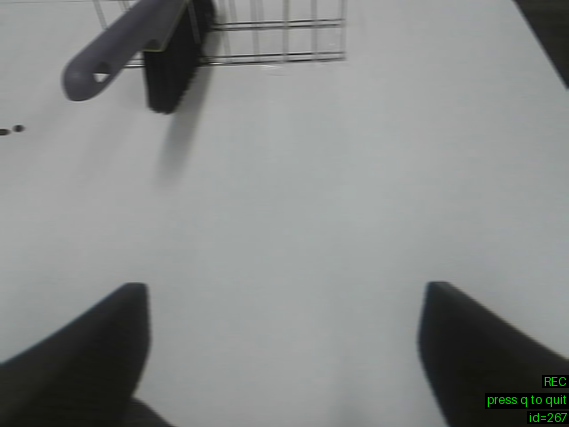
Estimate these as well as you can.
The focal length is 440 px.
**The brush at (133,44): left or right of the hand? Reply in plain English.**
That's left.

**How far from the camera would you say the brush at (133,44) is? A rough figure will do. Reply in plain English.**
Somewhere near 404 mm.

